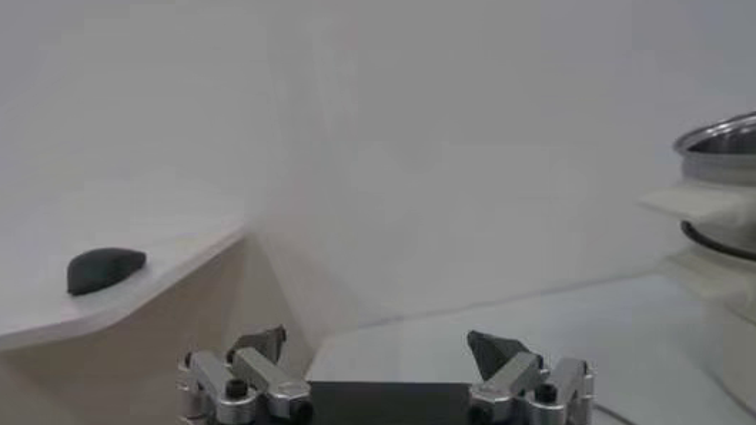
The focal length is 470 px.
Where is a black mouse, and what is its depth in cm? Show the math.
Location: (99, 267)
Opposite edges: (67, 279), (144, 253)
Span in pixels = √((144 - 67)² + (279 - 253)²) = 81 px
Real span ≈ 8.8 cm
Depth = focal length · real span / span in pixels = 470 · 8.8 / 81 = 51.1 cm
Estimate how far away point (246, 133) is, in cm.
68.7
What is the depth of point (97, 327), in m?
0.419
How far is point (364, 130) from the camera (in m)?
0.668
